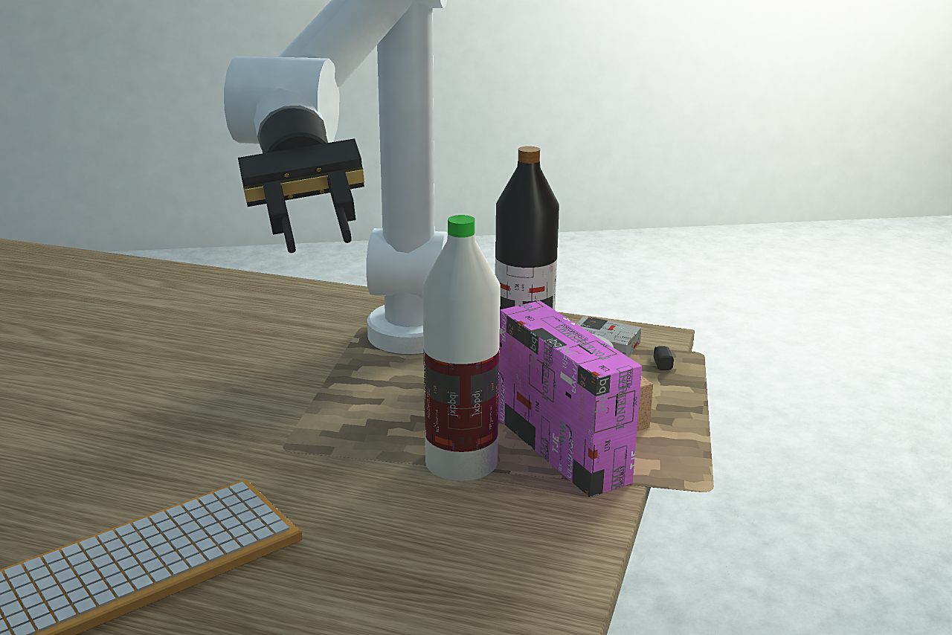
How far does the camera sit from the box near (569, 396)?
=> 1.19 m
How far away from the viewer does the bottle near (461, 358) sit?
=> 1.16 m
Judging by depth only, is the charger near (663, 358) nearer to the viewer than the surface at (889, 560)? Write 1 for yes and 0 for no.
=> 1
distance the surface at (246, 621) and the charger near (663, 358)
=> 0.73 m
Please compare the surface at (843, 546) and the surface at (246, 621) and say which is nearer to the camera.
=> the surface at (246, 621)
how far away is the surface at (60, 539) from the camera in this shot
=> 1.12 m
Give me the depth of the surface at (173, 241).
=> 3.87 m
